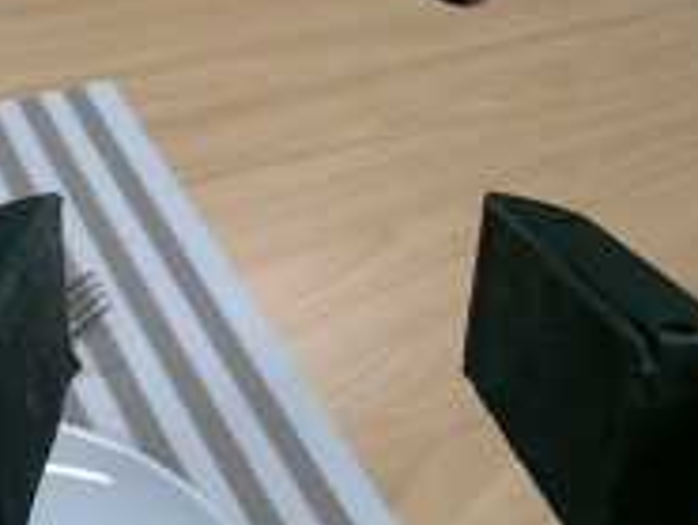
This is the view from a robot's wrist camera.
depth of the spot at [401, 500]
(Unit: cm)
Close to 30 cm.
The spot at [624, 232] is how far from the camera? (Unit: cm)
43 cm or so.
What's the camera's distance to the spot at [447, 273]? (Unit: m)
It's roughly 0.38 m from the lens.
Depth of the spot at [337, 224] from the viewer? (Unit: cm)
38 cm from the camera.
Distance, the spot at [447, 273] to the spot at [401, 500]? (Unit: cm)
It's about 11 cm.
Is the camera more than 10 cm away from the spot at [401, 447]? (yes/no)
yes
